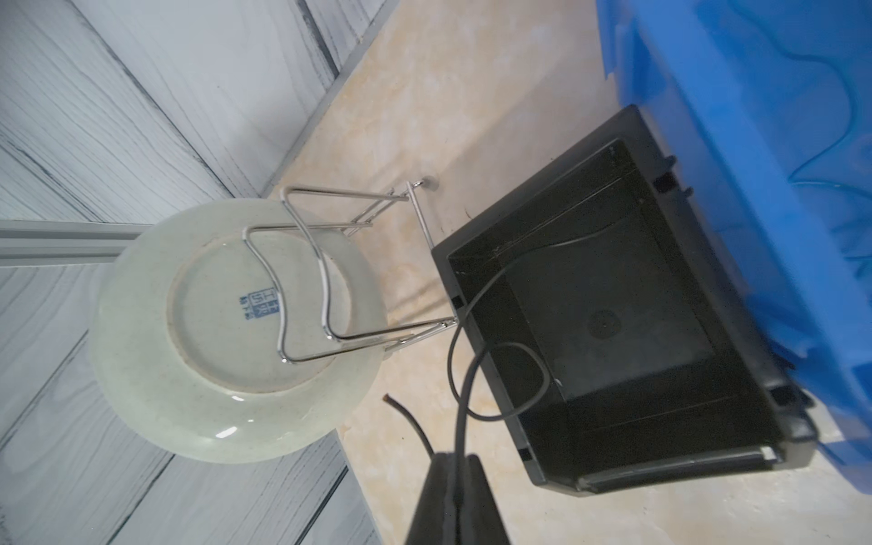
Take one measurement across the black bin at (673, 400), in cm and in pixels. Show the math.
Physical size ≈ 17.2 cm
Edge pixels: (525, 182), (689, 477)
Size in the image = sqrt((689 - 525)^2 + (477 - 182)^2) = 338 px
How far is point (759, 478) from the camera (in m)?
0.181
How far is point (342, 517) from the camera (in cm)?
38.5
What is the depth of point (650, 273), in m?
0.191
